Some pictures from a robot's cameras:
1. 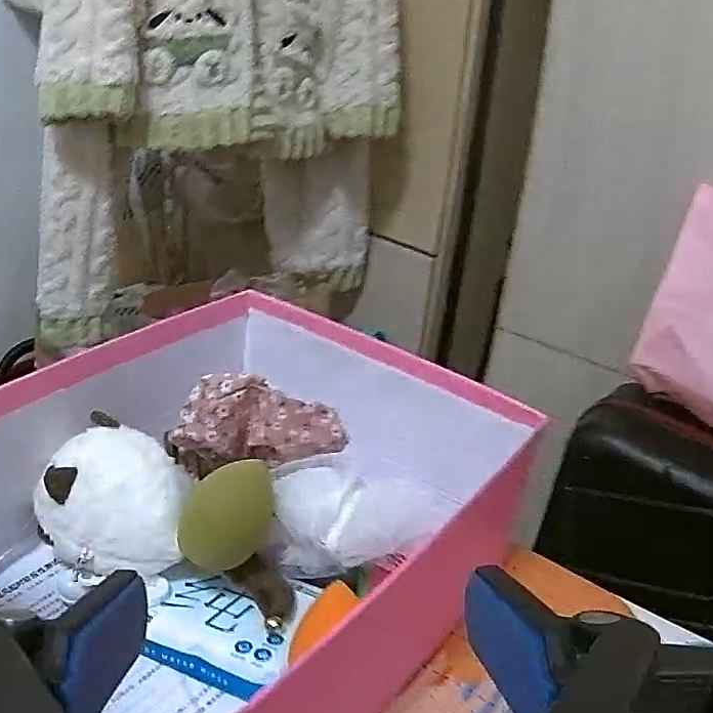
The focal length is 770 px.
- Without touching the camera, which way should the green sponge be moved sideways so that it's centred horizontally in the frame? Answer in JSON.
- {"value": "right"}
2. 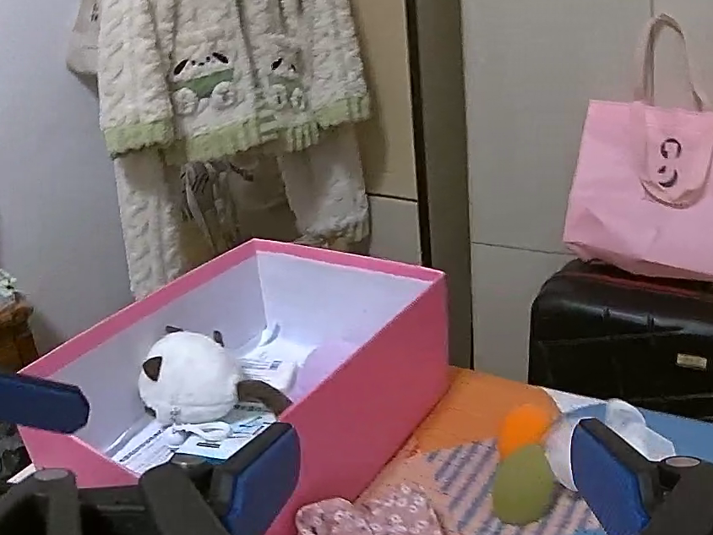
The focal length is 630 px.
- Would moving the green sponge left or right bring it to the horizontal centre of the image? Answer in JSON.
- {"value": "left"}
